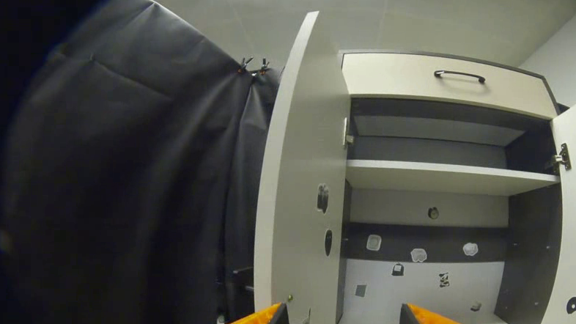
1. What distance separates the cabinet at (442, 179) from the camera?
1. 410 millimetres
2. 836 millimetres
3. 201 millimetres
1.
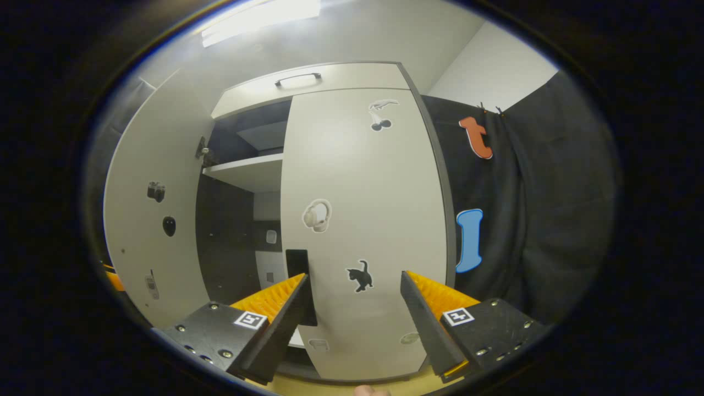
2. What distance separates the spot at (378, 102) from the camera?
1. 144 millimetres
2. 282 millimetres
2.
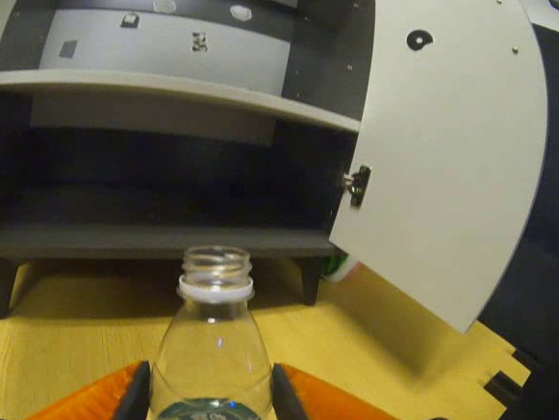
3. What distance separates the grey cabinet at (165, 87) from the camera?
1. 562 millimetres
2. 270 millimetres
2.
